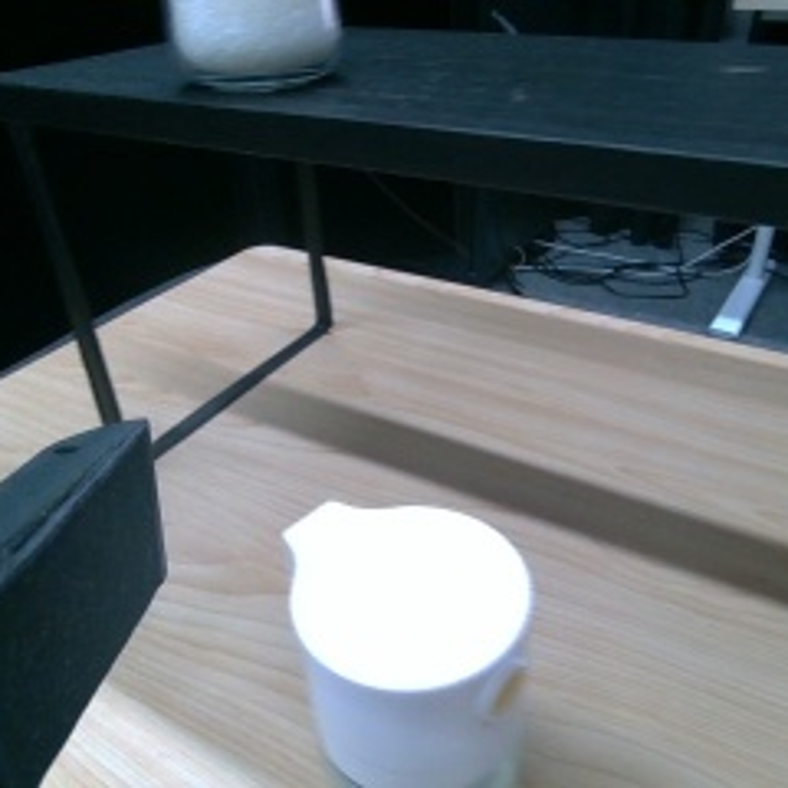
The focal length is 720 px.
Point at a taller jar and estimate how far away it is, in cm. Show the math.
Pixel: (251, 41)
Edges: (172, 47), (339, 47)
Size in the image = 339 - 172 = 167 px
Real size: about 6.5 cm
Depth = focal length * real size / size in the image = 720 * 6.5 / 167 = 28.0 cm
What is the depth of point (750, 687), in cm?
28.5
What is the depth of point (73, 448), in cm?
8.2
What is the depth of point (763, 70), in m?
0.287
